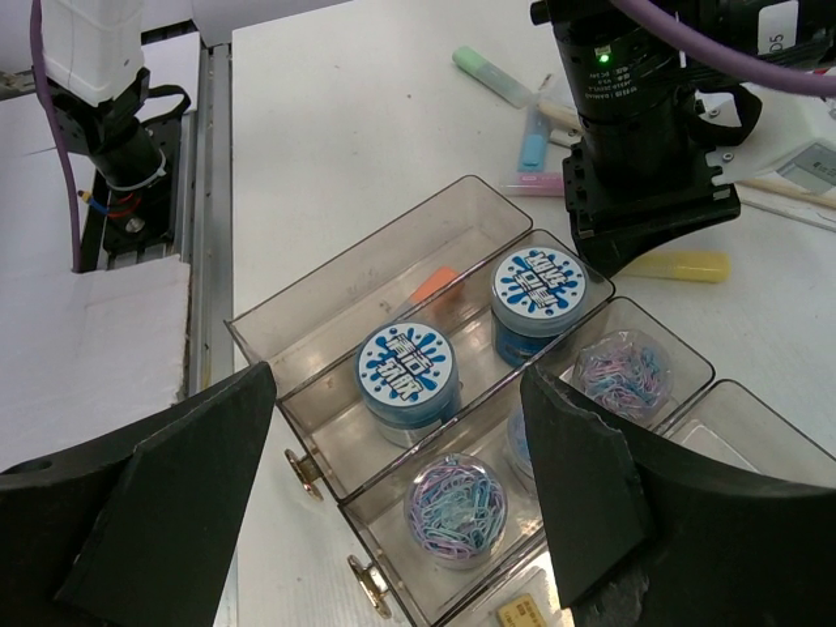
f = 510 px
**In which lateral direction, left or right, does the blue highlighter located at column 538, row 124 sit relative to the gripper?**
Right

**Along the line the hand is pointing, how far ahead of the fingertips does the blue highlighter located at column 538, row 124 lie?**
Approx. 15.8 inches

